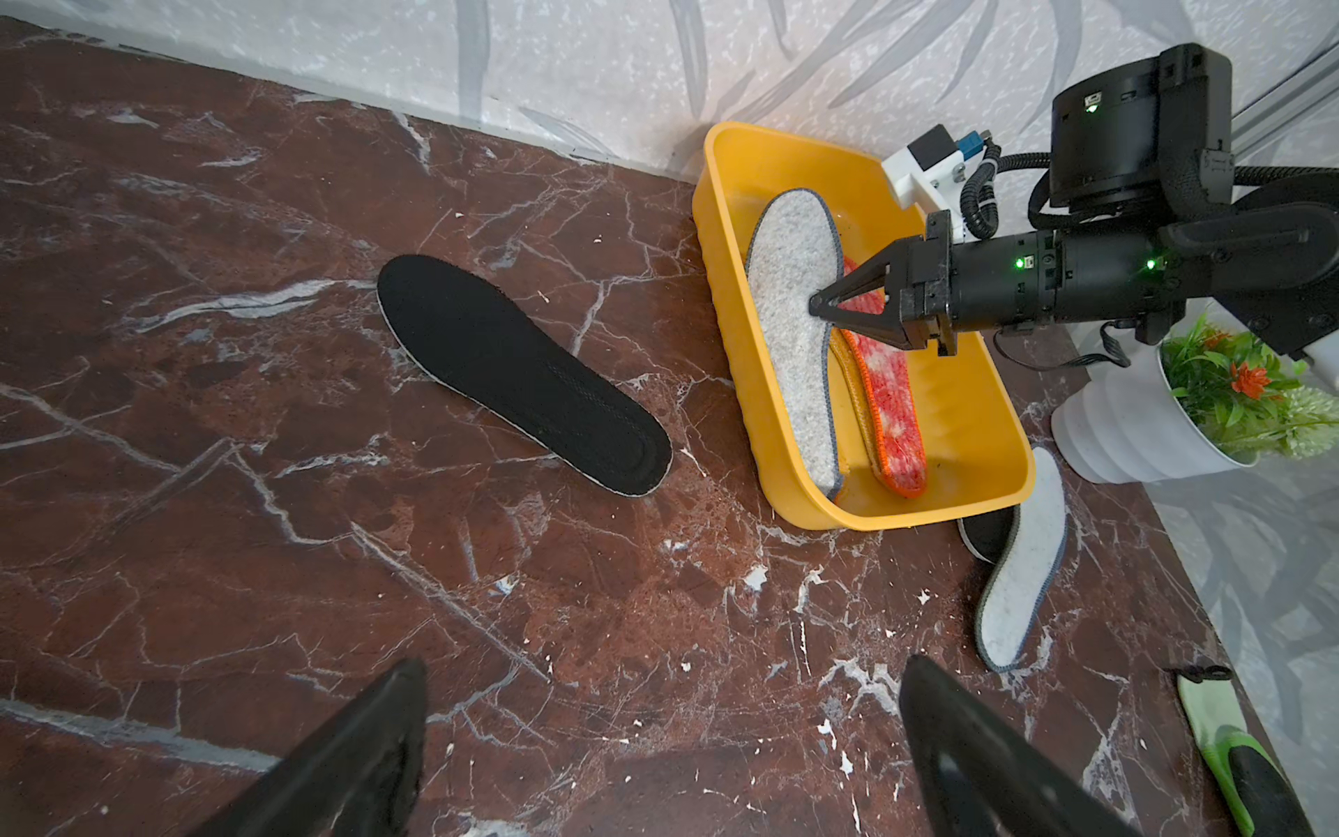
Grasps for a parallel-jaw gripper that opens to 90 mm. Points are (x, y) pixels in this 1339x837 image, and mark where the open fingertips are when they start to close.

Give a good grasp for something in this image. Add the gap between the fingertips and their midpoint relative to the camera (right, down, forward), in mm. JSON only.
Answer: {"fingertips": [[474, 425], [561, 340]], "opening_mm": 90, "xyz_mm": [-104, -24, 334]}

